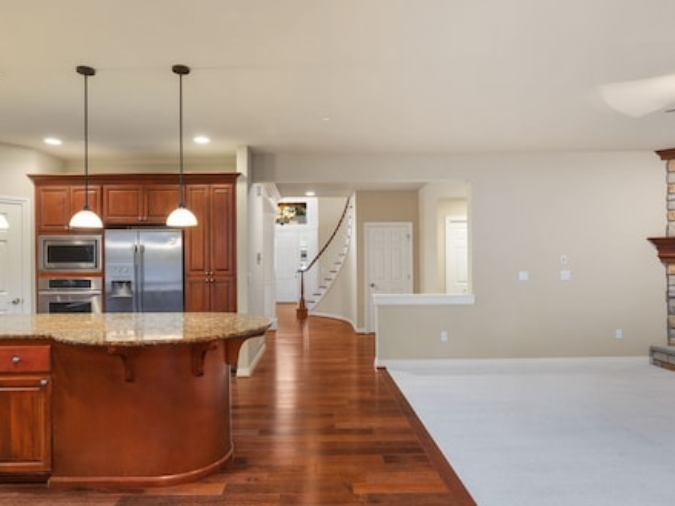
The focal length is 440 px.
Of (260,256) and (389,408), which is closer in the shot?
(389,408)

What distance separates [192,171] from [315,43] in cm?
316

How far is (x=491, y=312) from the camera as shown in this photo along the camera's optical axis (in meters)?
5.66

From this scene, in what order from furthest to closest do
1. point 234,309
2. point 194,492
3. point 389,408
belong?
point 234,309 → point 389,408 → point 194,492

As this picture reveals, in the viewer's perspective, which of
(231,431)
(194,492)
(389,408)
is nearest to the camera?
(194,492)

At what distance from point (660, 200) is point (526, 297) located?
1999mm

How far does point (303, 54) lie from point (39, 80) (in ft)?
6.73

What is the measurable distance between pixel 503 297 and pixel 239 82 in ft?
13.5

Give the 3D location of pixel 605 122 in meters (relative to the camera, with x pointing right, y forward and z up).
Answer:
(2.63, 4.52, 1.28)

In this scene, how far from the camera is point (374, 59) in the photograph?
3.06 m

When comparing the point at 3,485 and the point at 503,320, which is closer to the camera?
the point at 3,485

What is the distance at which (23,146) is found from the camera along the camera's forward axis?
16.5 feet

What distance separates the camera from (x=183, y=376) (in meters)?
2.65

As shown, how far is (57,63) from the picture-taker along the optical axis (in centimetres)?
300

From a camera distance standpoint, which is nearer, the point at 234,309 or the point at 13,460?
the point at 13,460

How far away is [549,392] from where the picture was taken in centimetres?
444

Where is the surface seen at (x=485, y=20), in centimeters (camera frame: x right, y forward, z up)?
(84, 262, 134)

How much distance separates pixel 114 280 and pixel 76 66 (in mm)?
2537

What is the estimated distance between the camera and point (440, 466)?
9.22 feet

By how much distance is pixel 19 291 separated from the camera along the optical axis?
16.0 ft

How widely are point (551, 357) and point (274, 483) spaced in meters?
4.33

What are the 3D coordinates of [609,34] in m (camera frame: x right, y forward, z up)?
(1.66, 2.83, 1.34)

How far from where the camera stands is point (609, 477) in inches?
107
